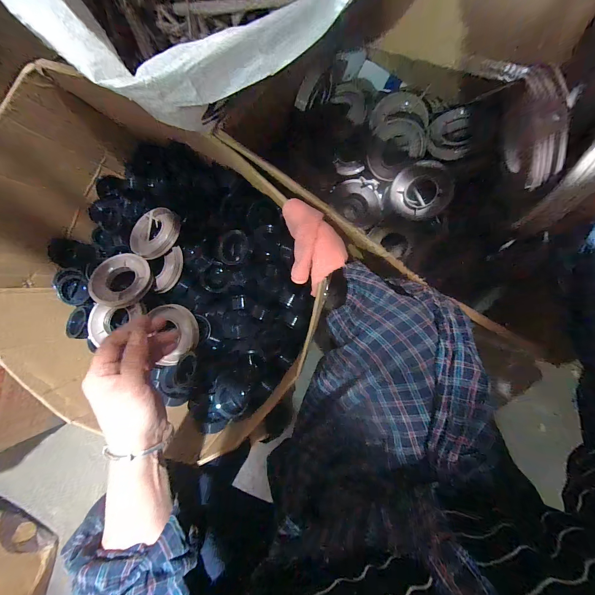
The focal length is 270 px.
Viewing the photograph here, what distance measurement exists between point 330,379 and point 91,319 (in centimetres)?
54.7

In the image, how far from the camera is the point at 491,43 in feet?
1.447

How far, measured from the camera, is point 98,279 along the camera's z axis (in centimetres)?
56.5

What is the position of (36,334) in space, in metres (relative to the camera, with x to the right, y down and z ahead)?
(-0.543, 0.078, 0.554)

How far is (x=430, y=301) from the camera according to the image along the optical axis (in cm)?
29.3

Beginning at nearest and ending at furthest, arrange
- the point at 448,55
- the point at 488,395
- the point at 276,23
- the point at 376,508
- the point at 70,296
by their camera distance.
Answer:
the point at 276,23
the point at 488,395
the point at 376,508
the point at 448,55
the point at 70,296

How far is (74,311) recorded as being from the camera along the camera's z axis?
629mm

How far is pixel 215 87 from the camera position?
0.232 meters

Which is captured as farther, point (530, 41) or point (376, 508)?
point (530, 41)

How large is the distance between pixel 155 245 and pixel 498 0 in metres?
0.742

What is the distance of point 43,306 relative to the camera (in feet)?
1.938

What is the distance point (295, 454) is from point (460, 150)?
2.120 feet

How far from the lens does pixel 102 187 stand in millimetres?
643

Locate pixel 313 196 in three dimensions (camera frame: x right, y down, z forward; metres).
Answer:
(0.022, -0.143, 0.374)

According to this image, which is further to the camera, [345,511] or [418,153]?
[418,153]

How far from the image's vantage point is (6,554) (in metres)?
0.822

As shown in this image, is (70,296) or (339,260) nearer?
(339,260)

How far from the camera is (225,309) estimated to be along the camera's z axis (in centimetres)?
56.9

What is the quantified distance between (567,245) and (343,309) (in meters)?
0.265

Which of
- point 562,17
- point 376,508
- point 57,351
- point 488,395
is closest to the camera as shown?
point 488,395

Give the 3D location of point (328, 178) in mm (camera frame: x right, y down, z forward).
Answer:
(77, -291, 652)

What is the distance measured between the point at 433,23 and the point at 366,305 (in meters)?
0.531

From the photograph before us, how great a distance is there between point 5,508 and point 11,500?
37 mm
